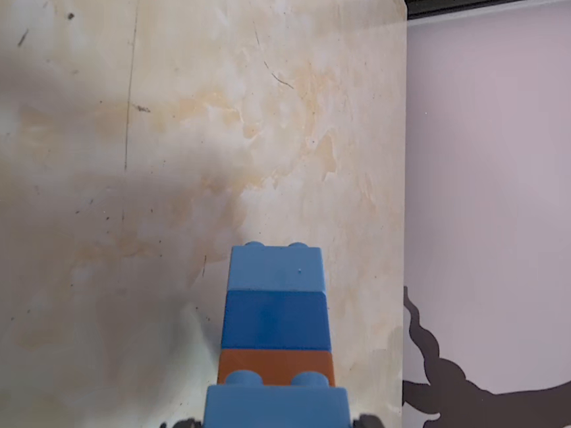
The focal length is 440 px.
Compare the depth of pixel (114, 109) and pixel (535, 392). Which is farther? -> pixel (535, 392)
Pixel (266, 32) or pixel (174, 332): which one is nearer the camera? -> pixel (174, 332)
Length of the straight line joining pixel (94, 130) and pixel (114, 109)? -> approximately 0.4 in
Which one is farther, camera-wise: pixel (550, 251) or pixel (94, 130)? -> pixel (550, 251)
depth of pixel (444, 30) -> approximately 23.6 in
